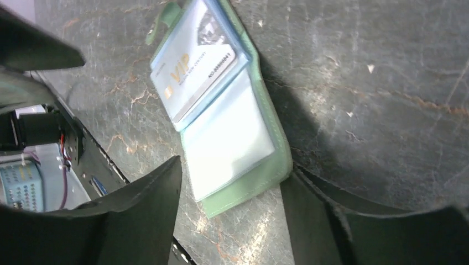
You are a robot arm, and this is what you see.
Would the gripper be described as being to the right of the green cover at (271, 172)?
no
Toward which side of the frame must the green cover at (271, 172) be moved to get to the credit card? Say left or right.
left
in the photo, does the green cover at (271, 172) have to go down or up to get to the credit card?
up
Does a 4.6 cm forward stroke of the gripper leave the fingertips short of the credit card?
yes
